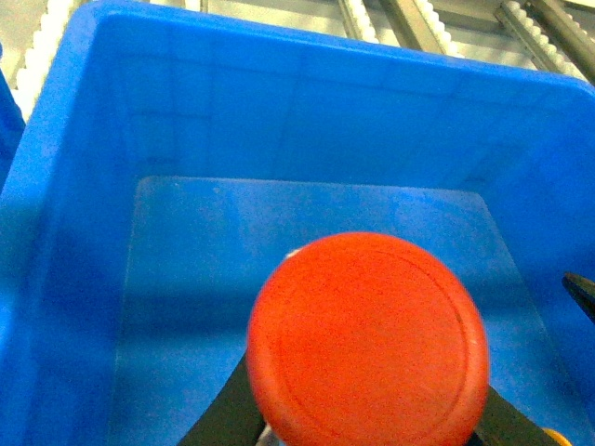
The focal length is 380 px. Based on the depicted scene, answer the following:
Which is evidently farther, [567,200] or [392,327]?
[567,200]

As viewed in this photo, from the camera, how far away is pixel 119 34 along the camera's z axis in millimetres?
235

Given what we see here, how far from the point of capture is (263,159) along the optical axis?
35.6cm

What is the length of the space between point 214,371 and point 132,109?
0.208 meters

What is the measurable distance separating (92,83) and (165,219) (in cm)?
14.4

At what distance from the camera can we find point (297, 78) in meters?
0.280

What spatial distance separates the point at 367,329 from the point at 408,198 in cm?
38.2

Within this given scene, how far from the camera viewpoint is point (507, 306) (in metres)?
0.392

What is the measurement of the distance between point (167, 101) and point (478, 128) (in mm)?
280

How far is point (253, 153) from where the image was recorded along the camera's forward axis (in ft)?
1.140

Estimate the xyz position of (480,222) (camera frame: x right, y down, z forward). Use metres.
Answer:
(0.206, -0.008, 0.436)

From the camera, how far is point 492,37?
955mm

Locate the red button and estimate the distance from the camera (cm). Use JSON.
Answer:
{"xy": [367, 339], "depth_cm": 6.2}

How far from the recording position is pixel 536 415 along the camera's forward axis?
0.336 metres

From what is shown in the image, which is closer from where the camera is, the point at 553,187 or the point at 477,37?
the point at 553,187

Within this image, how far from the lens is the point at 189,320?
30.0cm

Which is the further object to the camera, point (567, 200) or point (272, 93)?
point (567, 200)

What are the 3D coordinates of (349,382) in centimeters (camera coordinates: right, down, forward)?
(0.7, 2.5, 6.0)
